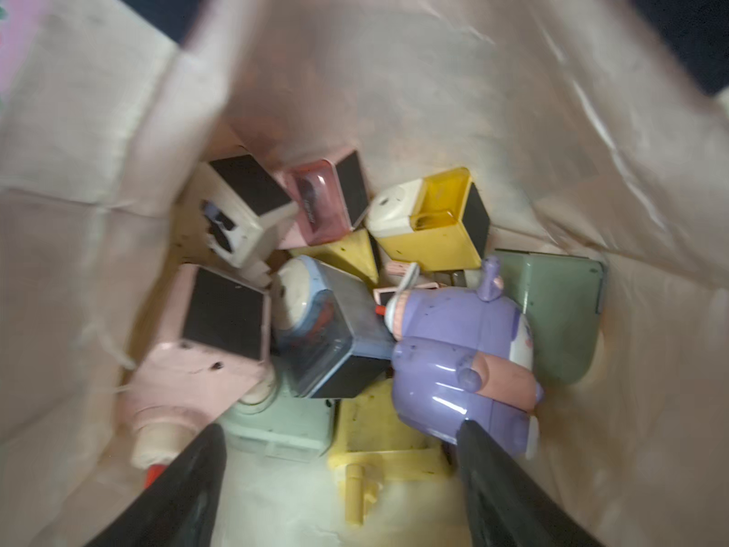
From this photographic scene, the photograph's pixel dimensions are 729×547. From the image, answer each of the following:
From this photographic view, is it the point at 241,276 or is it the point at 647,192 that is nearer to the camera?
the point at 647,192

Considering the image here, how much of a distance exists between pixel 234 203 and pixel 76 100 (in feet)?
0.30

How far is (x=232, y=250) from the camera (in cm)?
18.5

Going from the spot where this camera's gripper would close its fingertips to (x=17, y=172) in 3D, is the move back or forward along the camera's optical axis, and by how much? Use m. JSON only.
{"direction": "back", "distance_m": 0.022}

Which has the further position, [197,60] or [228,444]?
[228,444]

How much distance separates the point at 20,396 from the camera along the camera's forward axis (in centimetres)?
9.0

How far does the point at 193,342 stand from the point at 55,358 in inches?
1.94

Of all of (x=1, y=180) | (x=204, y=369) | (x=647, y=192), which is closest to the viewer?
(x=1, y=180)

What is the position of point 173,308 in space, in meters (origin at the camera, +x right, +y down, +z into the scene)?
(-0.096, 0.016, 0.145)

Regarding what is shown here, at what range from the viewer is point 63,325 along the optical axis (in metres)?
0.10

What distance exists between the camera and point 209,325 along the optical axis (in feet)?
0.49

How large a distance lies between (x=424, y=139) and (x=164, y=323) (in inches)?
7.64

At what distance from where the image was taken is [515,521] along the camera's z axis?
7.0cm

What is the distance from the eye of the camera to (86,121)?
0.273ft

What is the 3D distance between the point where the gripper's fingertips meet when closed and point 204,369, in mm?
88

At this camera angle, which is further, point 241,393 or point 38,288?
point 241,393

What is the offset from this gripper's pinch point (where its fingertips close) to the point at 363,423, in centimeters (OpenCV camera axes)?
(0.6, 4.8, 12.1)

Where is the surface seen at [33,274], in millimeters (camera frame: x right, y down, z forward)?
(-99, 0, 83)

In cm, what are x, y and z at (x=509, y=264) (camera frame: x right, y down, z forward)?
(9.6, -0.6, 21.5)

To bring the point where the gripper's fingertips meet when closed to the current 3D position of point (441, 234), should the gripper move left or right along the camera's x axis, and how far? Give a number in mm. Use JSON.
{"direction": "right", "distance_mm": 63}

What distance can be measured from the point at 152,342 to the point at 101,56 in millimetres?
107

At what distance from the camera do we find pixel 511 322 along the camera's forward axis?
0.17 m

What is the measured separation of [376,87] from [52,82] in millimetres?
159

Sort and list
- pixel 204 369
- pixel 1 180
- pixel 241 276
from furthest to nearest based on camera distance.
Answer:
pixel 241 276 → pixel 204 369 → pixel 1 180

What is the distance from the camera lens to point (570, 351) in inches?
8.24

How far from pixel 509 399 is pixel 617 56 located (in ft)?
0.44

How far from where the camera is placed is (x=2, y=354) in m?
0.08
